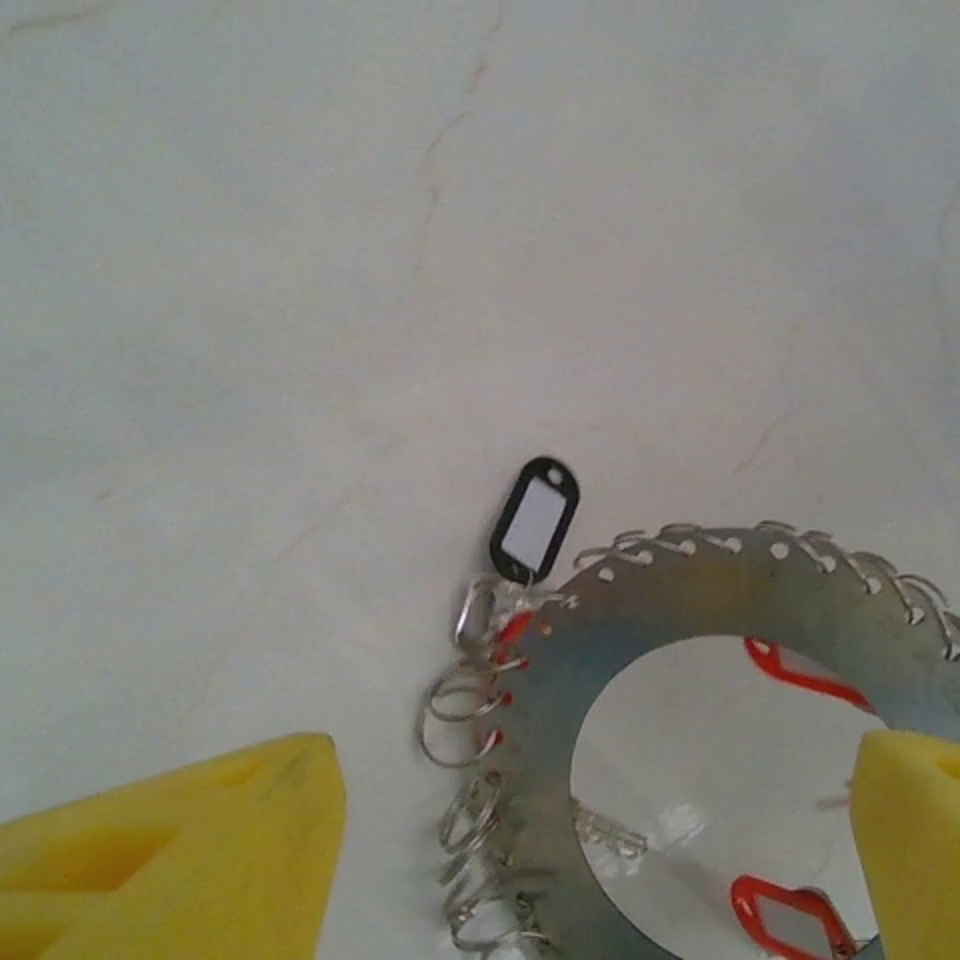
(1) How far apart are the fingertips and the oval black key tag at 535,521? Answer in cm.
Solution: 16 cm.
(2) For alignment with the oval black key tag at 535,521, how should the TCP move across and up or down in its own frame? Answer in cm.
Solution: 2 cm to the left and 5 cm down.
